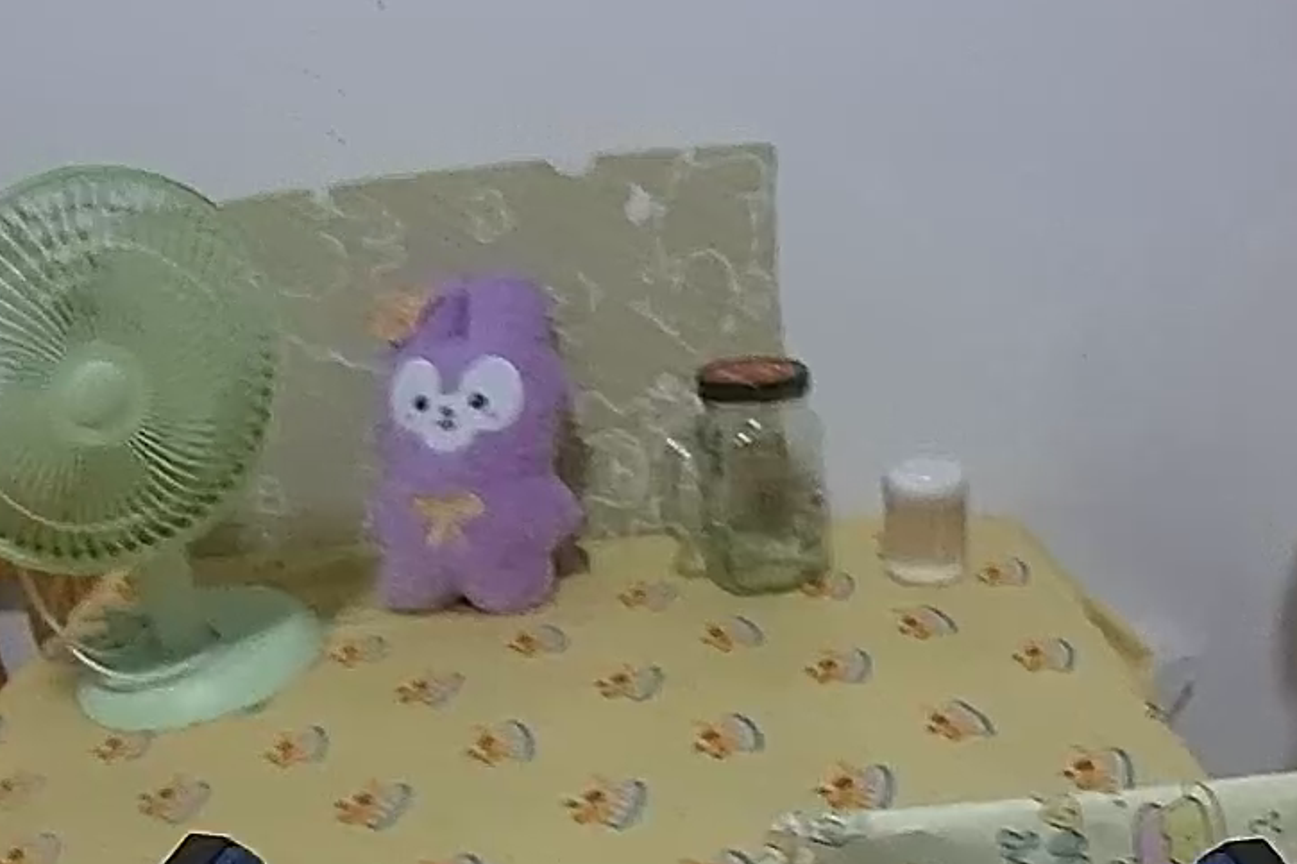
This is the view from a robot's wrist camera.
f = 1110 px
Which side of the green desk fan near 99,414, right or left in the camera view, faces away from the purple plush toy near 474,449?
Left
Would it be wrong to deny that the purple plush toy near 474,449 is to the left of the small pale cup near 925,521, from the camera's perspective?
Yes
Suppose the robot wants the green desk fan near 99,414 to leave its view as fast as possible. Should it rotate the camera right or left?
Right
